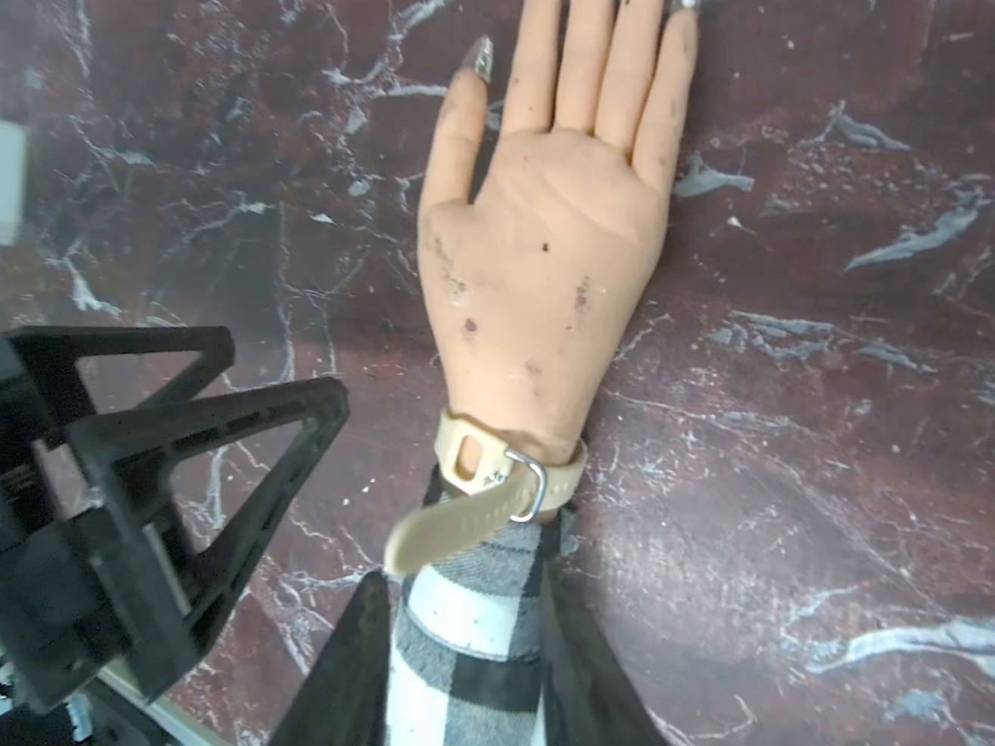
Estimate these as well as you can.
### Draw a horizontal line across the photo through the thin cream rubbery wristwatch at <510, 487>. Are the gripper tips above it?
No

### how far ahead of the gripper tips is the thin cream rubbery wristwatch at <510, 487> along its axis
Around 0.052 meters

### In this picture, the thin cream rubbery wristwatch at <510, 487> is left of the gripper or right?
Right

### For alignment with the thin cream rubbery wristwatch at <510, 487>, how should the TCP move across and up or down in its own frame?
Right by 0.014 meters, down by 0.026 meters

